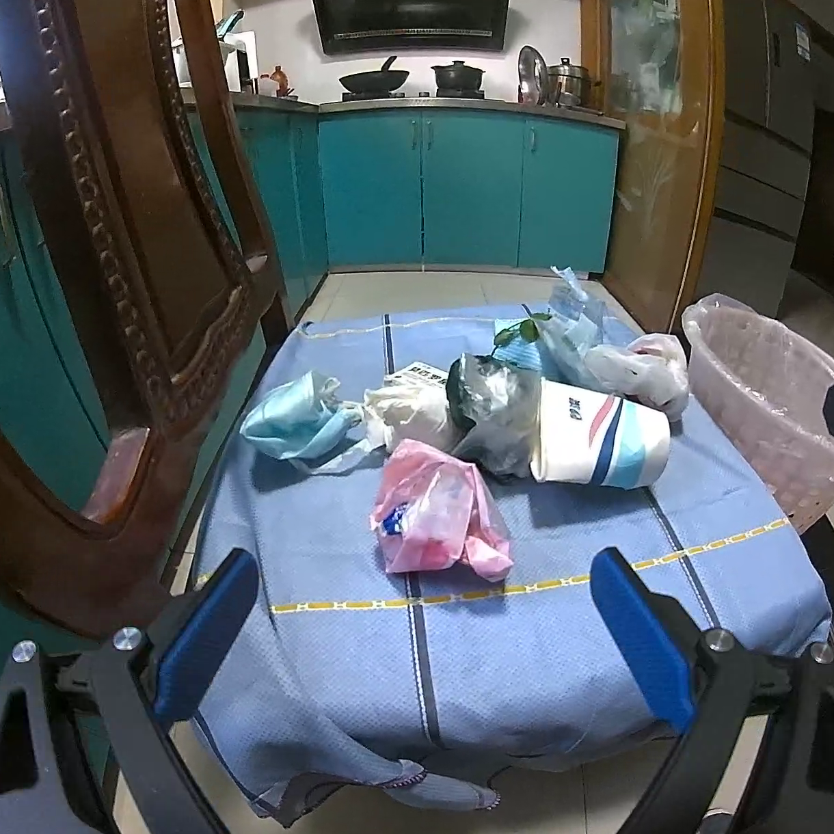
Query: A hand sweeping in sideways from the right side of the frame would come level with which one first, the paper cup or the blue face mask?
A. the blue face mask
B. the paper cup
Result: B
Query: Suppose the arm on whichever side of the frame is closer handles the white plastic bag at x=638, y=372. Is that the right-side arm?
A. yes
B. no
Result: A
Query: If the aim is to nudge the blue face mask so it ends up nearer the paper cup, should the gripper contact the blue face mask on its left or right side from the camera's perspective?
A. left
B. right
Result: A
